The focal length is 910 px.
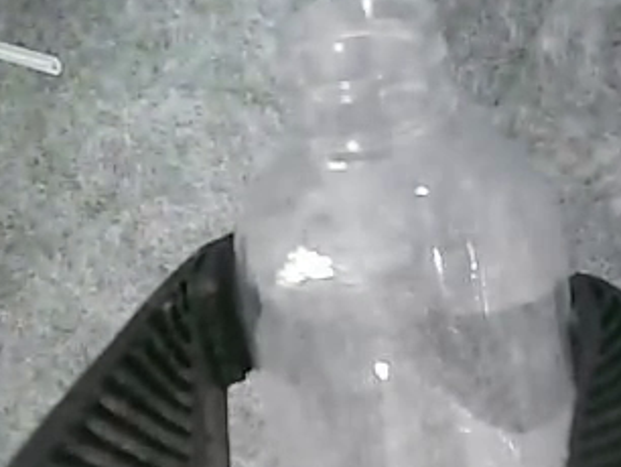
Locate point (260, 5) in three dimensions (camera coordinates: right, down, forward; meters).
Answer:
(-0.010, -0.044, 0.175)

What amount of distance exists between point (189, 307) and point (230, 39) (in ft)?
0.24

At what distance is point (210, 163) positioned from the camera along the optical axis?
183mm

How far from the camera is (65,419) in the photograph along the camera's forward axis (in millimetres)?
101

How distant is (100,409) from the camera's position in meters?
0.10

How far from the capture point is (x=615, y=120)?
168 mm

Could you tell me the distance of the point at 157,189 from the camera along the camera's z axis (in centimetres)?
18.6

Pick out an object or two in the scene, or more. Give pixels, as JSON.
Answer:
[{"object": "uncapped bottle", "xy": [392, 204]}]

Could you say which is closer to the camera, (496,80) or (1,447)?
(496,80)

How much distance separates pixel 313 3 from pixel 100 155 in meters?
0.05

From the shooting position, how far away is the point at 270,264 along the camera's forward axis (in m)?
0.13

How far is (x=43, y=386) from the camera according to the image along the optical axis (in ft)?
0.64

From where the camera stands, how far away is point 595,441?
0.313 feet

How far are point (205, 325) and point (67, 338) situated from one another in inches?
3.28

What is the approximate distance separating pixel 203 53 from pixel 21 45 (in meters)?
0.04

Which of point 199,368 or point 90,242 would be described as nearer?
point 199,368

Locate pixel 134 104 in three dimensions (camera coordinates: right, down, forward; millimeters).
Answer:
(-34, -25, 183)

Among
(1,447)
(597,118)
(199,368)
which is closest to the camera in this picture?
(199,368)
